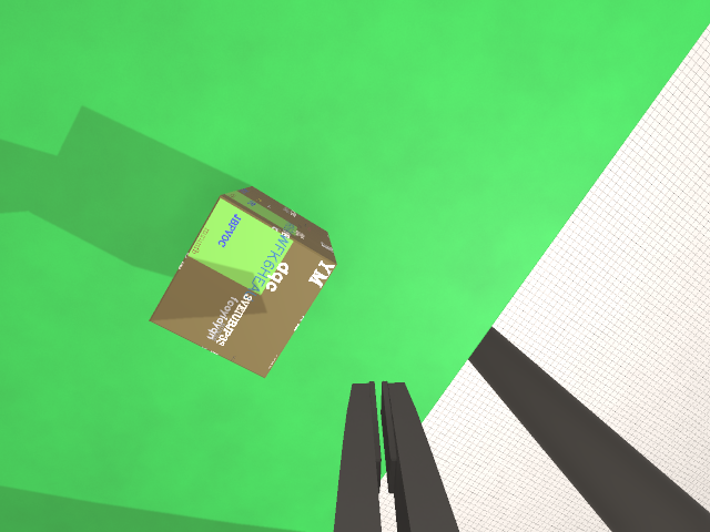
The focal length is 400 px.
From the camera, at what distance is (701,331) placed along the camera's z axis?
4.585 feet

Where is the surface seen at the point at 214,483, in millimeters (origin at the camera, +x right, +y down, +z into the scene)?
(-109, 169, 310)

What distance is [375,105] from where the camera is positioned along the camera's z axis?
258 millimetres

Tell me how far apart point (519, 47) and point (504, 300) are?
0.570 feet

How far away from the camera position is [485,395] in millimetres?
1360

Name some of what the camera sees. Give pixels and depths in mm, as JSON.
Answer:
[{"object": "box", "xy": [247, 279], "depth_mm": 175}]

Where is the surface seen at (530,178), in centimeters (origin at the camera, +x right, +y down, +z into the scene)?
(12.4, -6.1, 28.1)

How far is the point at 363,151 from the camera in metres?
0.264

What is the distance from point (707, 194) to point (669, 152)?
0.205 metres

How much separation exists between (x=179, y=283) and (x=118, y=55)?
15.9 centimetres

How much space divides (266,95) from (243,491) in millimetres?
293

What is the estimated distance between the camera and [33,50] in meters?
0.230

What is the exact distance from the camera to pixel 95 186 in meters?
0.251

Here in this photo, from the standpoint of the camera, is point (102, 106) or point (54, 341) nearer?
point (102, 106)

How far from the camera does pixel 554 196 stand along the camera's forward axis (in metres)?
0.286

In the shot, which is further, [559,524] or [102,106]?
[559,524]

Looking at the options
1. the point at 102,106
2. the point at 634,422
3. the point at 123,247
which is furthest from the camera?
the point at 634,422

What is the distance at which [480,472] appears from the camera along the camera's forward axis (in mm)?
1434
